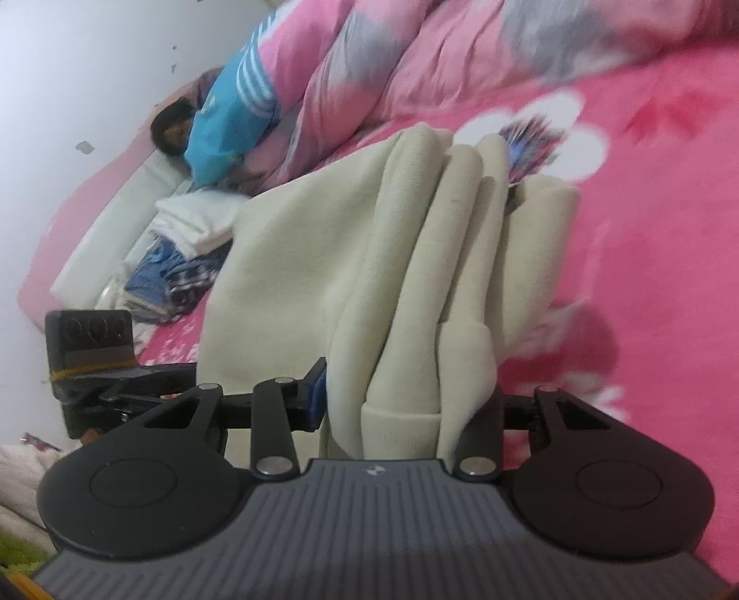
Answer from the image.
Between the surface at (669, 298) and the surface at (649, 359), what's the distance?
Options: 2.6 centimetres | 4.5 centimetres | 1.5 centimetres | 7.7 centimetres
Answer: 4.5 centimetres
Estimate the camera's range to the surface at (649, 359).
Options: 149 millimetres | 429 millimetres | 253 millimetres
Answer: 149 millimetres
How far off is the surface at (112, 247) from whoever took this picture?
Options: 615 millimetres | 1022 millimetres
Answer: 1022 millimetres
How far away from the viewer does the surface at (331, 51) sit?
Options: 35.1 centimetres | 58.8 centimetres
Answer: 58.8 centimetres
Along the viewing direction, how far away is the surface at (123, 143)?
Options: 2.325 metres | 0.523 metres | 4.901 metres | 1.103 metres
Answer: 1.103 metres
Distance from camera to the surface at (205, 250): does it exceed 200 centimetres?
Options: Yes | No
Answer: No
